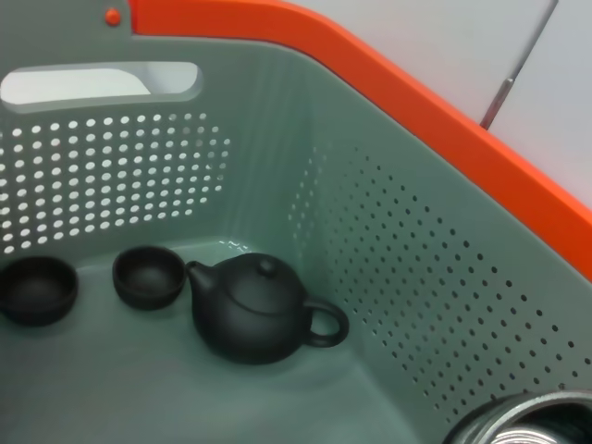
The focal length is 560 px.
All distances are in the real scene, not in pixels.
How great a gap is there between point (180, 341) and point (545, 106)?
0.26 metres

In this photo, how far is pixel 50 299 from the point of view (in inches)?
13.83

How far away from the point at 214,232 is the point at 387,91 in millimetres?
185

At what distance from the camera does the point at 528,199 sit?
0.28 meters

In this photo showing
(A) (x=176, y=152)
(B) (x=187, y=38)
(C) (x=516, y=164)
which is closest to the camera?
(C) (x=516, y=164)

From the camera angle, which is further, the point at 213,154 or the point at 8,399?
the point at 213,154

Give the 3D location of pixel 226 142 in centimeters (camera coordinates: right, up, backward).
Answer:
(-5.2, 5.7, -38.4)

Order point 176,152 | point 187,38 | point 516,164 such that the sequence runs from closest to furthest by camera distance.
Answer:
point 516,164 < point 187,38 < point 176,152

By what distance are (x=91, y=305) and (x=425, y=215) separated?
0.23 m

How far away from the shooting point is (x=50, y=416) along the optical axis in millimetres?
313

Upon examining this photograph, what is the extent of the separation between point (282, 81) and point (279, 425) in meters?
0.22

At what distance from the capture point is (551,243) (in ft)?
0.90

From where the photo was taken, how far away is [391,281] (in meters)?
0.36

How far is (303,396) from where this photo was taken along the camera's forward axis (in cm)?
36.7

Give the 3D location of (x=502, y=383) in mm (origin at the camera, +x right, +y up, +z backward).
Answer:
(111, -87, -312)

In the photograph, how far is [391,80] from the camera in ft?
1.05

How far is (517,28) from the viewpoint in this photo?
0.29 meters

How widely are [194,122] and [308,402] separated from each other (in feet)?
0.64

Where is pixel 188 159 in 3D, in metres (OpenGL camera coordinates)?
(-0.077, 0.045, -0.378)

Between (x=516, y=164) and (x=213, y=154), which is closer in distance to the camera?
(x=516, y=164)

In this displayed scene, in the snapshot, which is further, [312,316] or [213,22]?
[312,316]

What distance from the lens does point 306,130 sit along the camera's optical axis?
1.244 ft

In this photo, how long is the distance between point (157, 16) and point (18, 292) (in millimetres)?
185
